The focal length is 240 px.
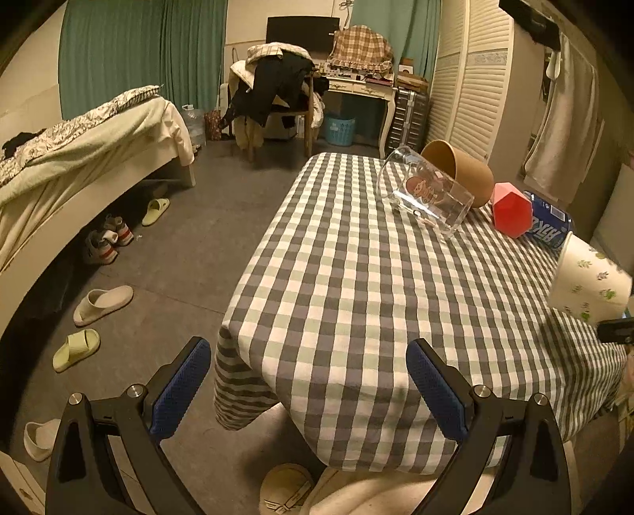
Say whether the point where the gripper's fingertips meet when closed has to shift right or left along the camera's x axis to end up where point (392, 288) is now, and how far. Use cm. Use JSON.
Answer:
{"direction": "right", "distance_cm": 6.2}

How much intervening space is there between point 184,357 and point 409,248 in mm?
193

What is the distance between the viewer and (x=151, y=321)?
67.6 cm

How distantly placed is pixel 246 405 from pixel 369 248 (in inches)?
7.86

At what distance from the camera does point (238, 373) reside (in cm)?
17.1

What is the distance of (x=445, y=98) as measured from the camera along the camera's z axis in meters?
1.37

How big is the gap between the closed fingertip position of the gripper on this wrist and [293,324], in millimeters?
17

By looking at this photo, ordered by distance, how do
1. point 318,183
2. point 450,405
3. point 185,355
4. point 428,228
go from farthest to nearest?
1. point 318,183
2. point 428,228
3. point 185,355
4. point 450,405

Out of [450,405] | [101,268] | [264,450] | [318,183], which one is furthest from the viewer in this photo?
[101,268]

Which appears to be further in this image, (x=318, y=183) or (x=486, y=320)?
(x=318, y=183)

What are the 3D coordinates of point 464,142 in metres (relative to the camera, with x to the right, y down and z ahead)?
(1.010, -0.830, 1.164)

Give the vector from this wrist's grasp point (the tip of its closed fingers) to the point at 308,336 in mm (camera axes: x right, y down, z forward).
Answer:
(1, 3, 9)

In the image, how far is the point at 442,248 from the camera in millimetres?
211

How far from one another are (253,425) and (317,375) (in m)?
0.52

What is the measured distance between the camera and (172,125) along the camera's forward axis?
0.97m

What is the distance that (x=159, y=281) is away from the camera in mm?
798

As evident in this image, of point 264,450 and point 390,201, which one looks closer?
point 390,201

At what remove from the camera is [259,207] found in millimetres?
1198

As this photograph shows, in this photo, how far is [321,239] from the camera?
0.676ft

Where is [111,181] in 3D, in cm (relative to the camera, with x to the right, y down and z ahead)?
(-82.4, -37.7, 72.5)

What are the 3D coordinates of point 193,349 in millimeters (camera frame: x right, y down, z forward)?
(-48, 33, 91)

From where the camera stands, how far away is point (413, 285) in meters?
0.17

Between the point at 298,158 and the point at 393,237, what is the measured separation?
1795mm

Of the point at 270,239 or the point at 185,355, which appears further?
the point at 270,239

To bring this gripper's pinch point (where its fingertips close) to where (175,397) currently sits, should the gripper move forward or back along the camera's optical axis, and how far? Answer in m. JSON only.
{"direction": "back", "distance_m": 0.061}

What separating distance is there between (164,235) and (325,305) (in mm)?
1097

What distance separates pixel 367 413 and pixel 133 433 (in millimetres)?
118
